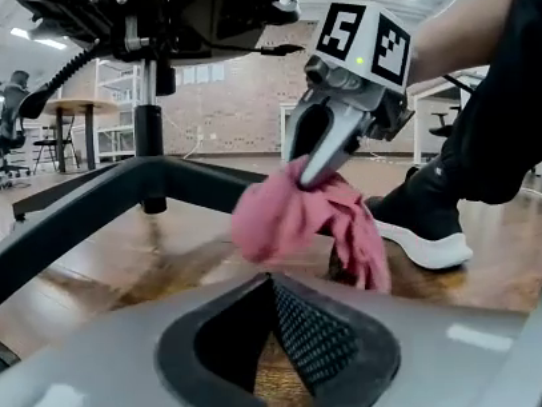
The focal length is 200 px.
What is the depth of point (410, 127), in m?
3.041
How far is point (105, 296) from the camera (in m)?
0.199
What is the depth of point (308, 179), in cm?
20.6
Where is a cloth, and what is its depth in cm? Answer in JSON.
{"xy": [304, 215], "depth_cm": 19.8}
